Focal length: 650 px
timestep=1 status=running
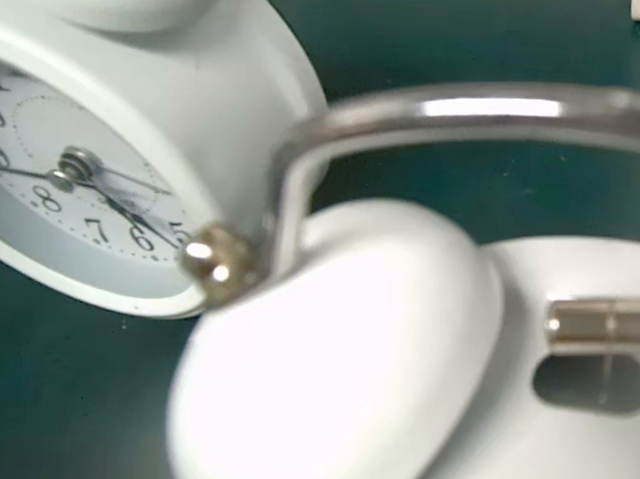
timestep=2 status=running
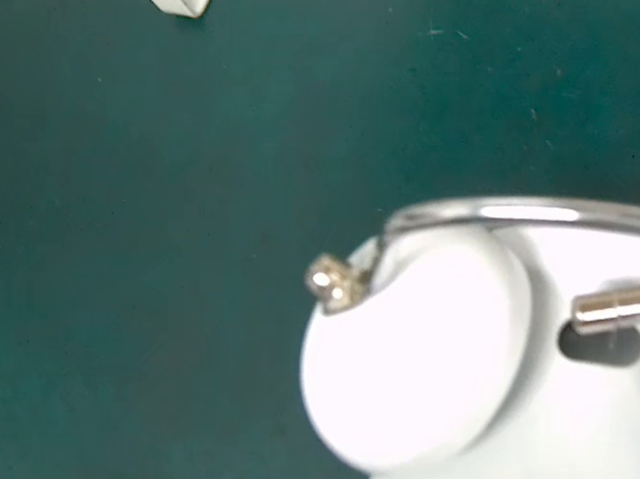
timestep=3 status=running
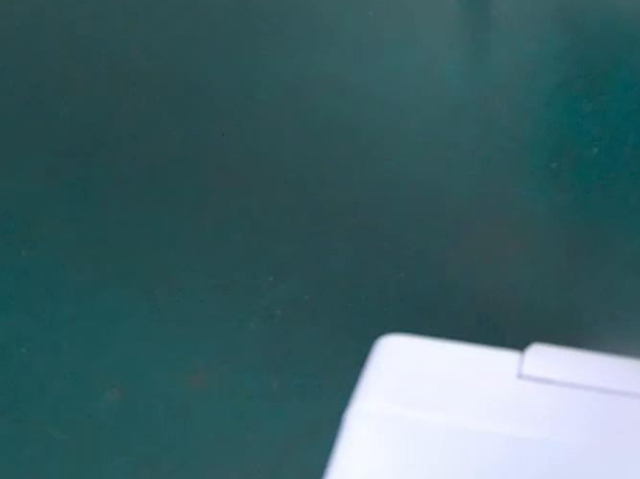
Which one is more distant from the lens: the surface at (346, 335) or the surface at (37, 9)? surface at (37, 9)
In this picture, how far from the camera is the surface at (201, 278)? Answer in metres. 0.21
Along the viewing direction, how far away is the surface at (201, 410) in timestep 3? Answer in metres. 0.18
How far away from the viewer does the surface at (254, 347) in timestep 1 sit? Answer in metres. 0.07
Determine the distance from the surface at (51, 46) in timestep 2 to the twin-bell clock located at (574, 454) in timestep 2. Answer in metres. 0.26
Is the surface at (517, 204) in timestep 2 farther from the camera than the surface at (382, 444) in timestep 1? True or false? True
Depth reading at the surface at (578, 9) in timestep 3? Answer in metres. 0.23
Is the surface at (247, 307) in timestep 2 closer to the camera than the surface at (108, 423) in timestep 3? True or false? False
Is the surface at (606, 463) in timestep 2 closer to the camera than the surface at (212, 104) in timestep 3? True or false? True
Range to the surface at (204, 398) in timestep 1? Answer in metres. 0.07
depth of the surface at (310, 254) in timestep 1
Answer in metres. 0.08
